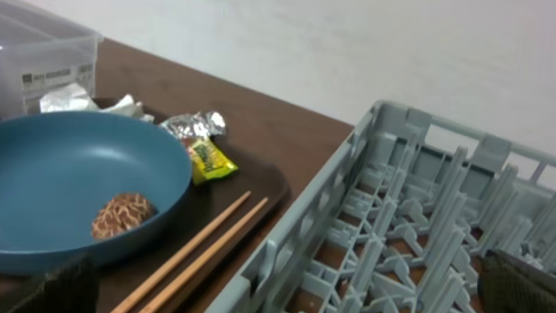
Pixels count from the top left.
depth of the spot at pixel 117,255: 27.6 centimetres
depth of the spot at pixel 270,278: 22.3 centimetres
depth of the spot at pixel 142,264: 30.2 centimetres
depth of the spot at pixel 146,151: 39.3 centimetres
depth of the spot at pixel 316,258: 33.7 centimetres
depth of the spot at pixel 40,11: 53.6 centimetres
